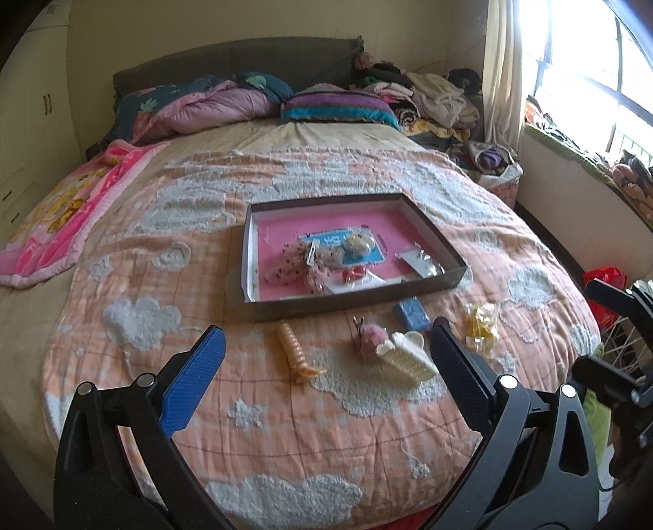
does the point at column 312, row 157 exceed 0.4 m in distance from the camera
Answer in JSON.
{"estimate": true}
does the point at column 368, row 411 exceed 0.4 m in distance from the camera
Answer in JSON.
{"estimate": false}
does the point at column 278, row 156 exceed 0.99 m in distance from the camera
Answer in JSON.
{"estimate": false}
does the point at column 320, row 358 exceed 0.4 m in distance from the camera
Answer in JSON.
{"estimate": false}
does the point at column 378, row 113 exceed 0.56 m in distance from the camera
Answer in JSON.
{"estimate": true}
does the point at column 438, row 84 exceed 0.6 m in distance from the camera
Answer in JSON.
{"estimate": true}
